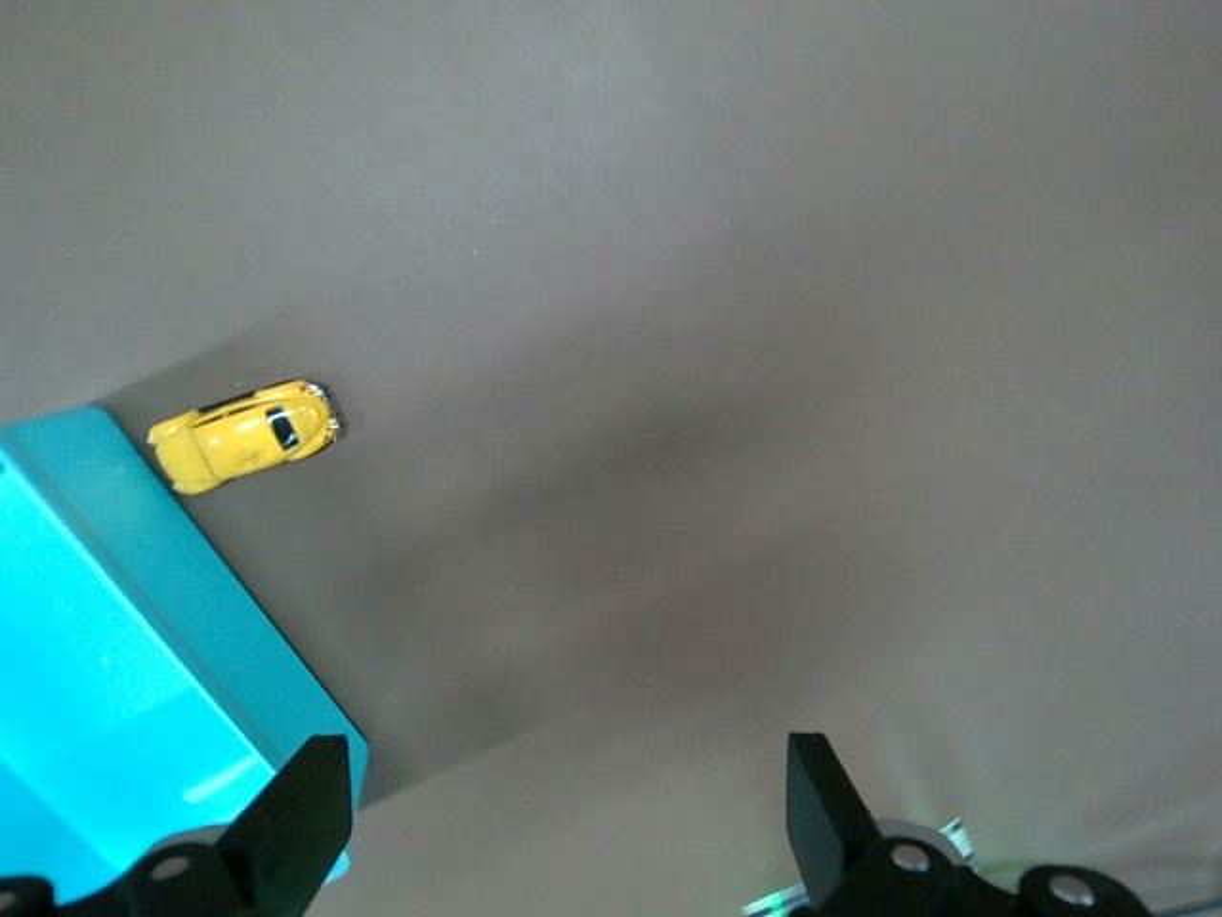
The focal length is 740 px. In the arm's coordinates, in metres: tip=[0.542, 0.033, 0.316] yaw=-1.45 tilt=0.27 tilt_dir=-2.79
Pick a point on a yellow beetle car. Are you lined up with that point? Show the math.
Yellow beetle car: pixel (277, 425)
Where the gripper would land: (565, 388)
Gap right in the image ≈ -0.171 m
Gap up in the image ≈ -0.008 m
Image right, in the arm's axes = (cos(yaw), sin(yaw)) = (cos(-1.45), sin(-1.45)) = (0.121, -0.993)
Image up, in the arm's axes = (-sin(yaw), cos(yaw)) = (0.993, 0.121)
Move = gap right · image right + gap up · image up = -0.171 · (0.121, -0.993) + (-0.008) · (0.993, 0.121) = (-0.029, 0.169) m
Goal = tip + move = (0.542, 0.033) + (-0.029, 0.169) = (0.513, 0.202) m
Distance to move = √((-0.029)² + 0.169²) = 0.171 m
Lined up (within 0.02 m)? 0.171 ≥ 0.02, so no
